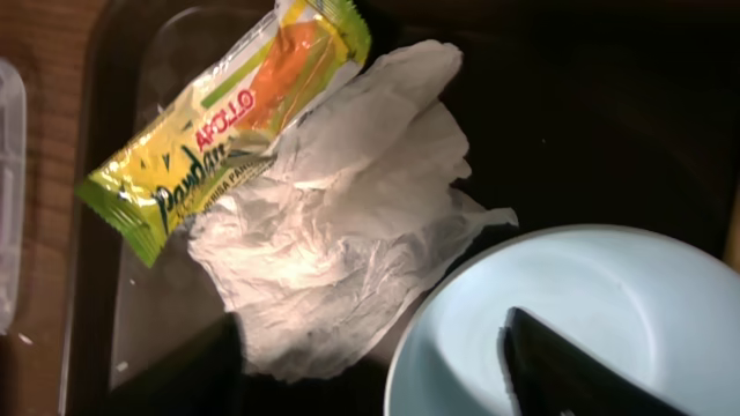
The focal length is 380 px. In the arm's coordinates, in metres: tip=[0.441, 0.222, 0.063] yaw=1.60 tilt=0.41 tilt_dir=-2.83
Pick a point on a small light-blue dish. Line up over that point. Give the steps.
Small light-blue dish: pixel (636, 295)
Going straight down, the gripper lands at: (383, 289)
Gap right in the picture ≈ 0.099 m
Gap up in the picture ≈ 0.000 m
Picture right, in the arm's axes = (cos(yaw), sin(yaw)) = (cos(1.60), sin(1.60)) = (-0.029, 1.000)
Picture up, in the arm's axes = (-sin(yaw), cos(yaw)) = (-1.000, -0.029)
Move = gap right × picture right + gap up × picture up = 0.099 × (-0.029, 1.000) + 0.000 × (-1.000, -0.029) = (-0.003, 0.099) m
Goal = tip + move = (0.441, 0.222) + (-0.003, 0.099) = (0.438, 0.321) m
Length of the move = √((-0.003)² + 0.099²) = 0.099 m
Lined up already (within 0.02 m)? 0.099 ≥ 0.02, so no
